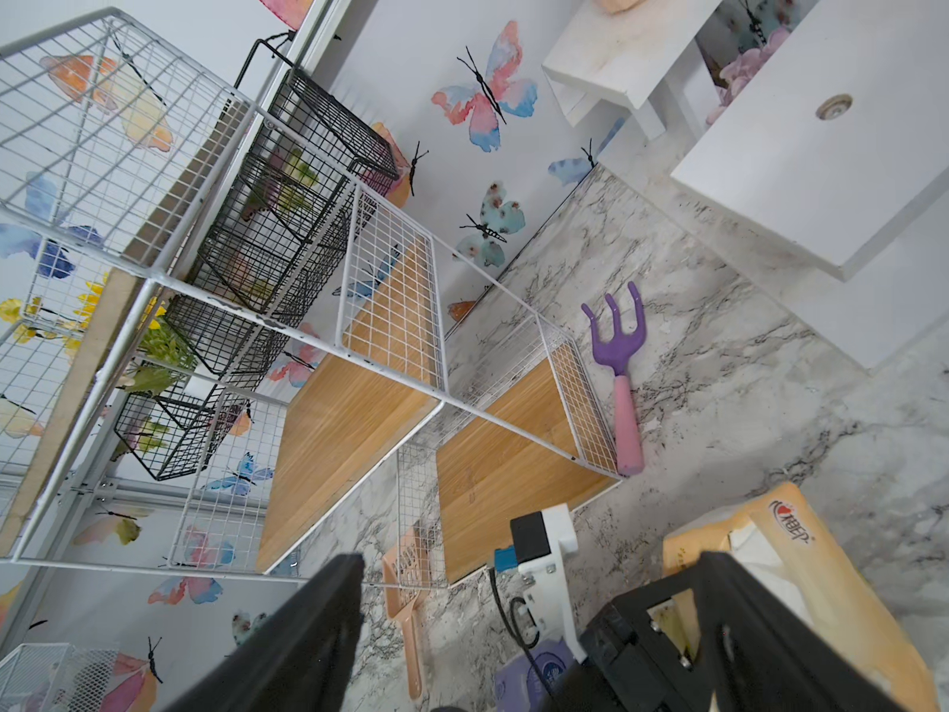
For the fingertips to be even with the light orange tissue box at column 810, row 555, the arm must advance 9.0 centimetres.
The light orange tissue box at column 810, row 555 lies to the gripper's right.
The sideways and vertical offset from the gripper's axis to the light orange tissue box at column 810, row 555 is 16.1 centimetres to the right and 10.5 centimetres down.
